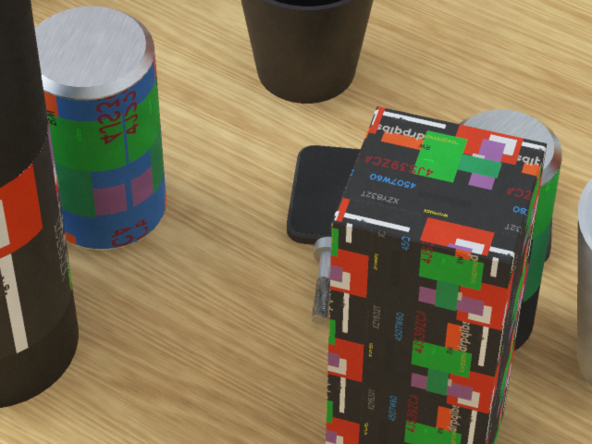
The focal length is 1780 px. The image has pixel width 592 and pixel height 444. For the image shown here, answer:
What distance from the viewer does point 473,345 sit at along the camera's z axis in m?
0.740

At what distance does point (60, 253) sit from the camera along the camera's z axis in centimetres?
84.8

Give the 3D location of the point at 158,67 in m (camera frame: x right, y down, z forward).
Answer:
(-0.081, -0.090, 1.044)

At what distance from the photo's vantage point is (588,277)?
0.832 metres

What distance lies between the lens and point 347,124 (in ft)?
3.328

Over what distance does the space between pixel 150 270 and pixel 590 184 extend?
0.800ft

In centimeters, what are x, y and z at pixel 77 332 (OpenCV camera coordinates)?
(-11.2, 5.6, 90.8)

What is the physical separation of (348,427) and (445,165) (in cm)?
14.9

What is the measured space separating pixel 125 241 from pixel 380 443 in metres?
0.206

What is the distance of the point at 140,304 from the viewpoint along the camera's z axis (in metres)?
0.928

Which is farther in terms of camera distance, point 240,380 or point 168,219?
point 168,219

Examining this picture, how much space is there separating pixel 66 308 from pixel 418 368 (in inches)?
7.92

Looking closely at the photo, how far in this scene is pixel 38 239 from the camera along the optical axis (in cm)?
81.6

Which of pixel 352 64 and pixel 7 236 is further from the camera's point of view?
pixel 352 64

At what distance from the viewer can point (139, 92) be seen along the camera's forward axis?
0.875 metres

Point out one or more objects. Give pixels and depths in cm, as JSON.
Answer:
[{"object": "box", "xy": [428, 281], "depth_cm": 71.8}, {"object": "can", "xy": [104, 125], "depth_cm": 87.7}]

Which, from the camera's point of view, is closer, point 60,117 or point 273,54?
point 60,117

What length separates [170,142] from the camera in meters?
1.004
